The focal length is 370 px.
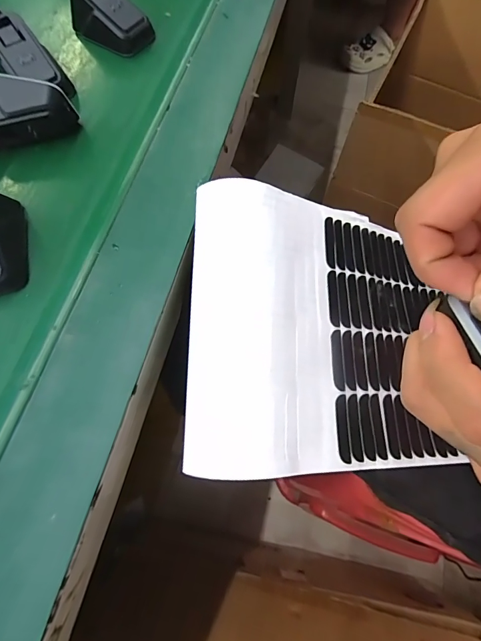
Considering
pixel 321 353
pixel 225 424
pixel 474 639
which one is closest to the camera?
pixel 225 424

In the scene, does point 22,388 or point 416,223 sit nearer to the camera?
point 416,223

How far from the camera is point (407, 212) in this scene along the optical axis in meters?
0.139

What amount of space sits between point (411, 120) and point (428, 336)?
1.553 feet

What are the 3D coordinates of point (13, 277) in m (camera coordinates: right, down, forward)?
(-0.139, -0.029, 0.236)

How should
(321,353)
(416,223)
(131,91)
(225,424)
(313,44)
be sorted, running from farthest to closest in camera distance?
(313,44)
(131,91)
(321,353)
(225,424)
(416,223)

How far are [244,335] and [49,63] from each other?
10.37 inches

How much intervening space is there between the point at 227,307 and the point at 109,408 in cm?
8.4

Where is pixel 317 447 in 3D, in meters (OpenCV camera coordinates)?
(0.044, 0.068, 0.222)

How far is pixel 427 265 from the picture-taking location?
141 mm

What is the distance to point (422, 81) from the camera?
2.395 feet

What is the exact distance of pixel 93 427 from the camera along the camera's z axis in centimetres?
21.5

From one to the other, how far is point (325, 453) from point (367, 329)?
0.271 feet

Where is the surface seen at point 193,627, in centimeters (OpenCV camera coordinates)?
(-5.3, 36.1, 52.3)

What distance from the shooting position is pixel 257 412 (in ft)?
0.683

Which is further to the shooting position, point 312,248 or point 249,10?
point 249,10

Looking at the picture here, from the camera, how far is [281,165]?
1090 millimetres

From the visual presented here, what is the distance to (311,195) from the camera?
1139 millimetres

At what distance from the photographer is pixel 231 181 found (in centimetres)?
22.5

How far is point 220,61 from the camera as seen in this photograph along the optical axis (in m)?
0.299

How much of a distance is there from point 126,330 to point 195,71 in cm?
23.1

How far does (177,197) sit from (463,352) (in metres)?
0.204

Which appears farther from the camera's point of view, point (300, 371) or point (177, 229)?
point (177, 229)
